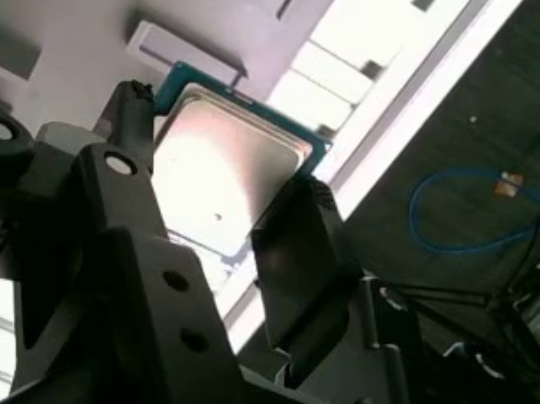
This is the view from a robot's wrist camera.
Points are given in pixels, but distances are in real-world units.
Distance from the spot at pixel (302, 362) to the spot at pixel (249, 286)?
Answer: 0.29 m
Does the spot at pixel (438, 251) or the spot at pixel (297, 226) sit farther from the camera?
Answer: The spot at pixel (438, 251)
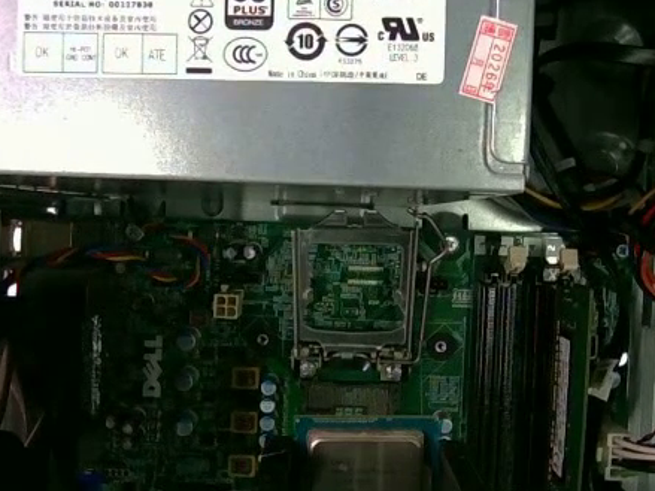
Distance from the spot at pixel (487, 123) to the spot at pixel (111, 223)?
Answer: 0.19 m
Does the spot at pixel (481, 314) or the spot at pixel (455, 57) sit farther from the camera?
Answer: The spot at pixel (481, 314)
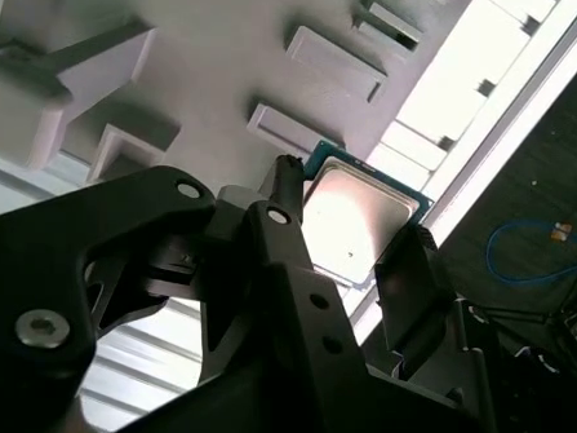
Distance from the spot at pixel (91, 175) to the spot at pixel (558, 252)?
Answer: 1.34 m
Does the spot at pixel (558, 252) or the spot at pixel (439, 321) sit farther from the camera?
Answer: The spot at pixel (558, 252)
